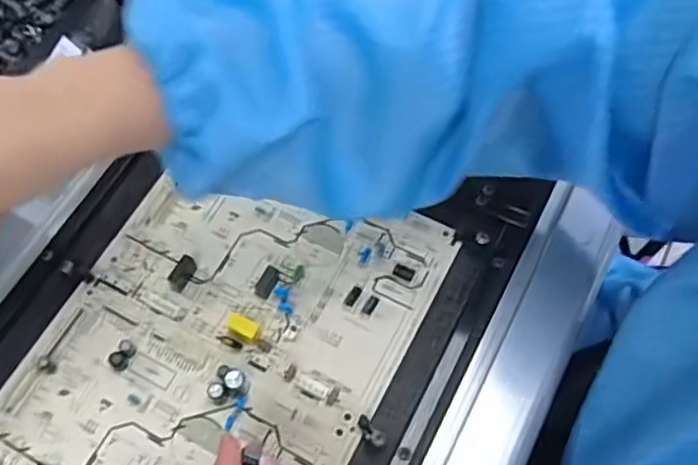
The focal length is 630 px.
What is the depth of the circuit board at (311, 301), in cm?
40.5
